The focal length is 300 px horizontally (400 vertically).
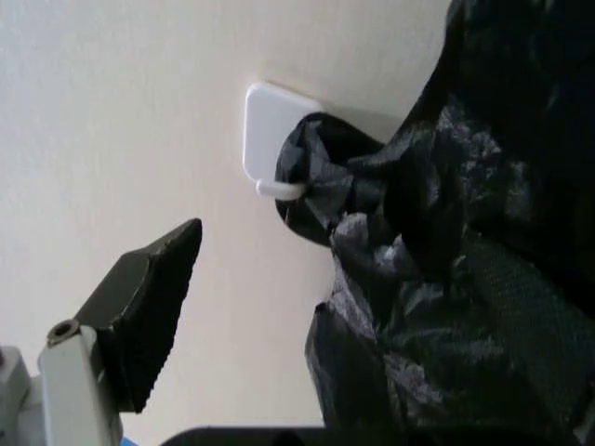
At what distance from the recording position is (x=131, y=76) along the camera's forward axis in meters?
0.205

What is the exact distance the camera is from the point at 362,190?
131 millimetres

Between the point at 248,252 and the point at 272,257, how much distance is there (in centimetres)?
2.1

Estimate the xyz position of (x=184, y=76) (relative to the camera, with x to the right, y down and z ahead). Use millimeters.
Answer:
(-69, -69, 189)

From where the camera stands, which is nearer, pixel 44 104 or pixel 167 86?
pixel 167 86

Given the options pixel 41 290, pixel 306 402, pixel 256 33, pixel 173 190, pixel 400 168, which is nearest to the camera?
pixel 400 168

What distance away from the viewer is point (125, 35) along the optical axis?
0.193 m

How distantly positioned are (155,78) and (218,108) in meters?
0.047

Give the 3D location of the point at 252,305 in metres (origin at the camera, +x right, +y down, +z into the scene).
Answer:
(-0.037, 0.052, 0.261)

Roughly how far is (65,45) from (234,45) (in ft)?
0.465

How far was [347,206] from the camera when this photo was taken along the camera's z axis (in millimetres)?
137

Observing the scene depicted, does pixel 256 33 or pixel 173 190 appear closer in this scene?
pixel 256 33

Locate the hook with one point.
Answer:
[274,150]

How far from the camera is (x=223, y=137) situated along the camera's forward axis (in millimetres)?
197

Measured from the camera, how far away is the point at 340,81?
0.513 feet

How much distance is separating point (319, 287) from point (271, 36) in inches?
5.04

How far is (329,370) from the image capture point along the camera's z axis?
19.3cm

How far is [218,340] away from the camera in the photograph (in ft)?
1.015
